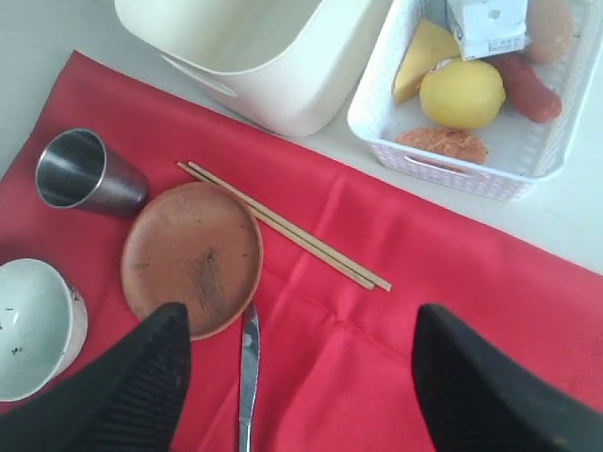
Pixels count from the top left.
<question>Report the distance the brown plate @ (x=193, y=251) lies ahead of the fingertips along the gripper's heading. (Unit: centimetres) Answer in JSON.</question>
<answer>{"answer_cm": 30.6}</answer>
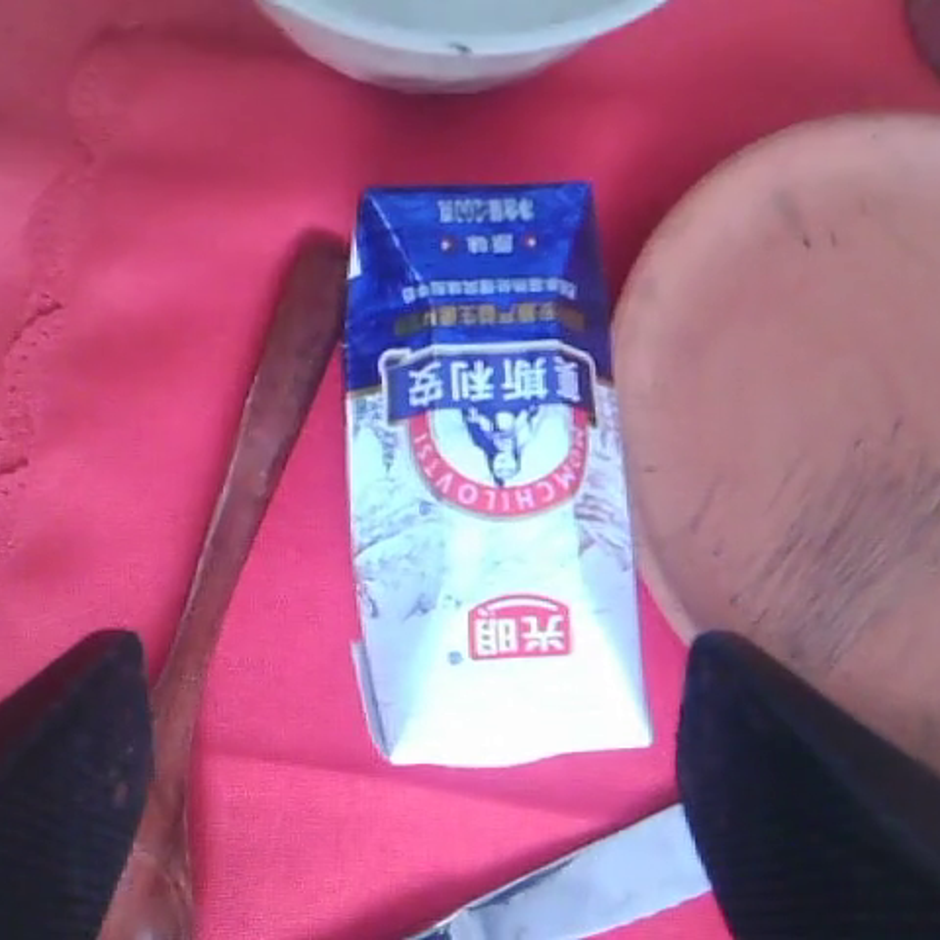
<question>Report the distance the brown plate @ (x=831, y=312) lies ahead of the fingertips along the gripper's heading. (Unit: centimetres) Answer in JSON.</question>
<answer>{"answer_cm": 11.4}</answer>
